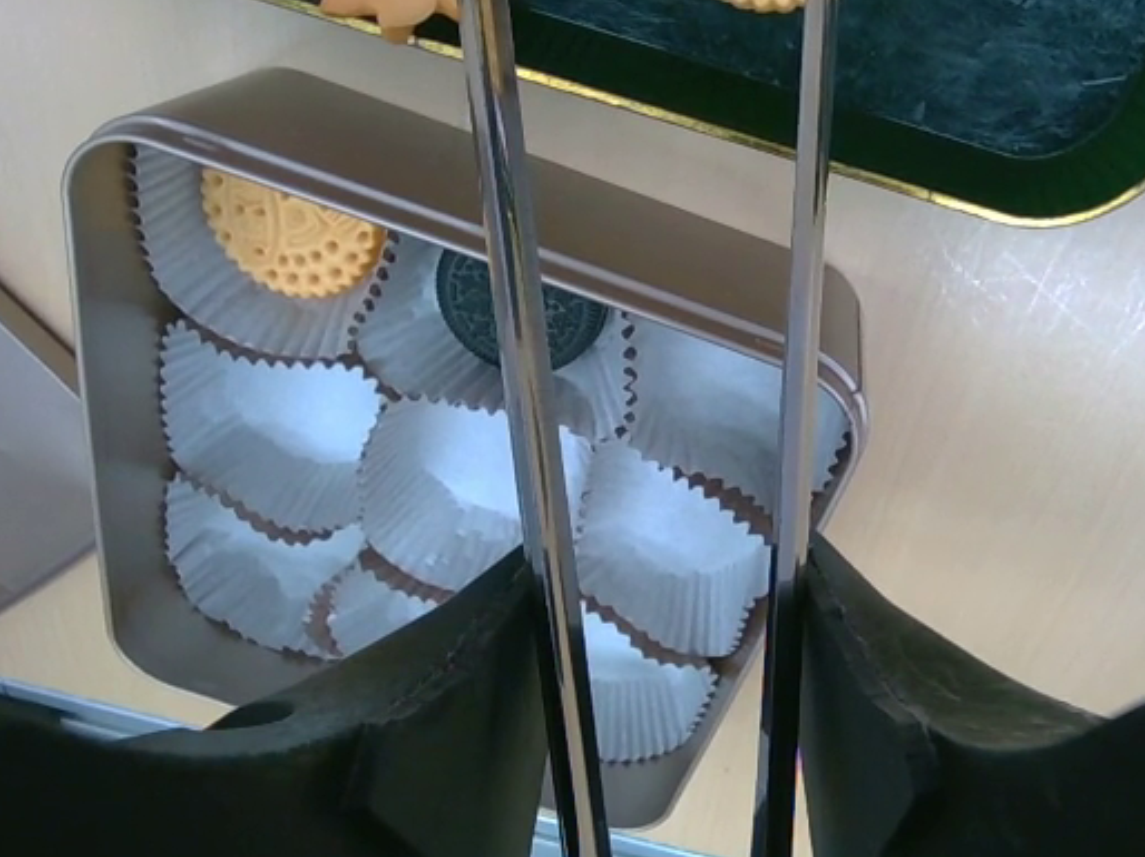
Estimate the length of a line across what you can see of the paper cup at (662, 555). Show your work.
Physical size ~ 6.0 cm
Edges: (584, 504), (748, 612)
Apparent size = sqrt((748 - 584)**2 + (612 - 504)**2) = 196 px
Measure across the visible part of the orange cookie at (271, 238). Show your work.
Physical size ~ 4.4 cm
Edges: (208, 217), (370, 273)
Apparent size = sqrt((370 - 208)**2 + (273 - 217)**2) = 171 px
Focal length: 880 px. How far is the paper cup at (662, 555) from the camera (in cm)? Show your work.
Distance = focal length * physical size / apparent size = 880 * 6.0 / 196 = 26.9 cm
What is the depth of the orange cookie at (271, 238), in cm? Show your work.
Distance = focal length * physical size / apparent size = 880 * 4.4 / 171 = 22.6 cm
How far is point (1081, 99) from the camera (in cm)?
19.9
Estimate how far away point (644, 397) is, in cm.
23.3
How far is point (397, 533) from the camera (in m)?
0.275
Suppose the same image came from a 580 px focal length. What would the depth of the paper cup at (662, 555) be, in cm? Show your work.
Distance = focal length * physical size / apparent size = 580 * 6.0 / 196 = 17.8 cm
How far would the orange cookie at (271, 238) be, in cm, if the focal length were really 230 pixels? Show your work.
Distance = focal length * physical size / apparent size = 230 * 4.4 / 171 = 5.9 cm
